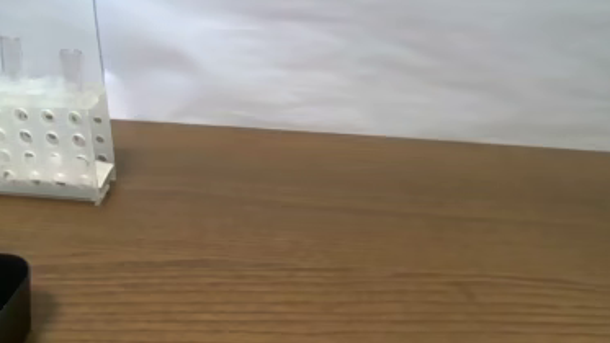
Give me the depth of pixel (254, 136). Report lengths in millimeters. About 611 mm.
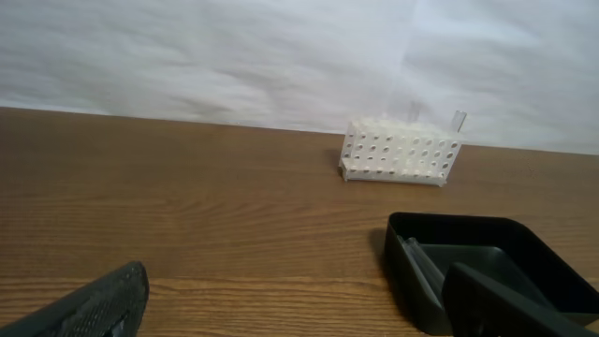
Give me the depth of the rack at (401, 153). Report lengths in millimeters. About 480 mm.
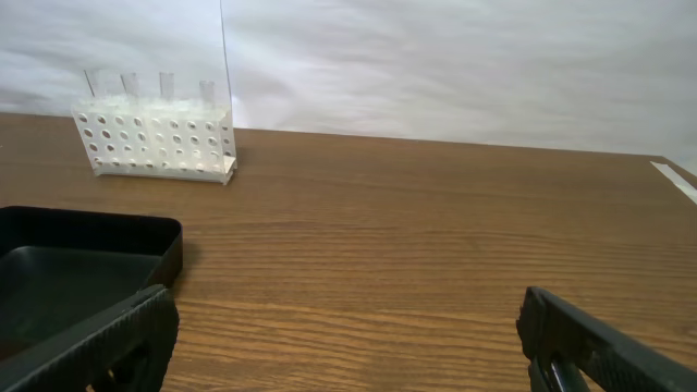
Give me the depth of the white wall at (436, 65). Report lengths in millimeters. About 556 mm.
